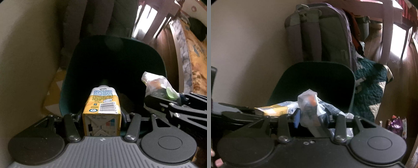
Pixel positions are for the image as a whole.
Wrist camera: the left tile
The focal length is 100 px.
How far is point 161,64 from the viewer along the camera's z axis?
20.9cm

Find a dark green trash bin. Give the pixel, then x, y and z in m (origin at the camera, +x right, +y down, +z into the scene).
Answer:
(152, 51), at (0.133, -0.090, 0.218)

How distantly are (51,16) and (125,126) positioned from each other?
0.440 m

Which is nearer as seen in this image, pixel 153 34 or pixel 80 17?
pixel 80 17

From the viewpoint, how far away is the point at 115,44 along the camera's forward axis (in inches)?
9.45

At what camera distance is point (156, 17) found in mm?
414

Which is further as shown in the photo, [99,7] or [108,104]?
[99,7]

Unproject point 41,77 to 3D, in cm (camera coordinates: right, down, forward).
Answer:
(-27.7, -4.3, 39.4)

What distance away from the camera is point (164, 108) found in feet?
0.325

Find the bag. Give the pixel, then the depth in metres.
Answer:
(156, 84), 0.133 metres

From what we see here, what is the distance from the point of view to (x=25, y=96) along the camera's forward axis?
12.38 inches

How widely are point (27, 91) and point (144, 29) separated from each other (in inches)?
58.96

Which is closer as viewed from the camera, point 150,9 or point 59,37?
point 59,37

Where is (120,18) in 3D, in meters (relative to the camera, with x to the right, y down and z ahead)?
(0.067, -0.241, 0.281)

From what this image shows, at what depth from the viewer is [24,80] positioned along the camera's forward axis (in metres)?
0.292

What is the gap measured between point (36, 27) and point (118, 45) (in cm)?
29.7

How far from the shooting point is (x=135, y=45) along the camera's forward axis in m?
0.229

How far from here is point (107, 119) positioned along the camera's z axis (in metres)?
0.097

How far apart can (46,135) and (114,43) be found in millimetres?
245
